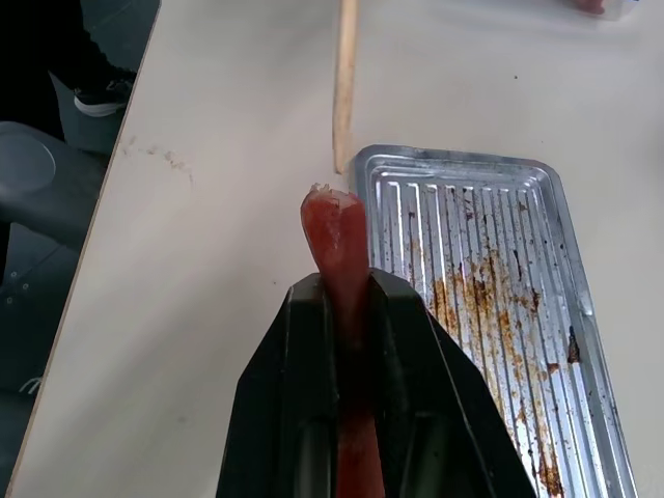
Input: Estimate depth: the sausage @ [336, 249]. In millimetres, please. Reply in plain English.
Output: In this image, the depth of the sausage @ [336, 249] is roughly 83 mm.
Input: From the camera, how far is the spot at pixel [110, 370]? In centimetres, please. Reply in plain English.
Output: In this image, the depth of the spot at pixel [110, 370] is roughly 20.4 cm.
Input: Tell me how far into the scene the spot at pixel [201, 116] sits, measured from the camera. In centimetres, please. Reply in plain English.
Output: The spot at pixel [201, 116] sits 26.5 cm from the camera.
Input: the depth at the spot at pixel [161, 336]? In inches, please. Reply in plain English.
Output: Relative to the camera, the spot at pixel [161, 336] sits at a depth of 8.4 in.
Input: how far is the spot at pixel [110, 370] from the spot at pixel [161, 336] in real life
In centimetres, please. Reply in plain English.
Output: The 3D distance between the spot at pixel [161, 336] and the spot at pixel [110, 370] comes to 2.8 cm.
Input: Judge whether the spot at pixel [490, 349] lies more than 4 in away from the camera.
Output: yep
